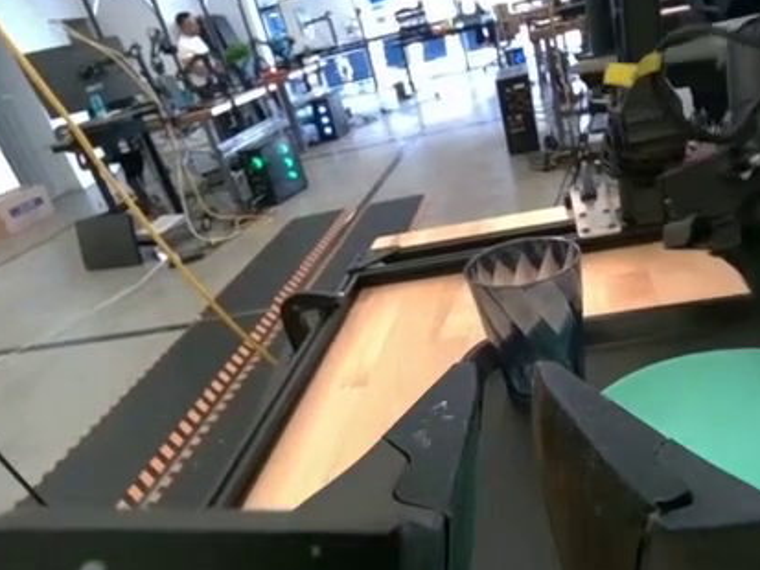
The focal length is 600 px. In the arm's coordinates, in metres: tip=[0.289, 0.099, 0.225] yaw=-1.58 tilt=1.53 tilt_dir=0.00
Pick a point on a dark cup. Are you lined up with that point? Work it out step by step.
Dark cup: at (523, 263)
Where the gripper would land if lowered straight down: below the picture
Gap right in the picture ≈ 0.021 m
Gap up in the picture ≈ 0.378 m
Picture right, in the arm's axes = (cos(yaw), sin(yaw)) = (cos(-1.58), sin(-1.58)) = (-0.009, -1.000)
Picture up, in the arm's axes = (-sin(yaw), cos(yaw)) = (1.000, -0.009)
Move = gap right * picture right + gap up * picture up = 0.021 * (-0.009, -1.000) + 0.378 * (1.000, -0.009) = (0.378, -0.024) m
Target = tip + move = (0.289, 0.099) + (0.378, -0.024) = (0.667, 0.075) m
Distance to move = sqrt(0.378^2 + (-0.024)^2) = 0.379 m
Lined up (within 0.02 m)? 0.379 >= 0.02, so no
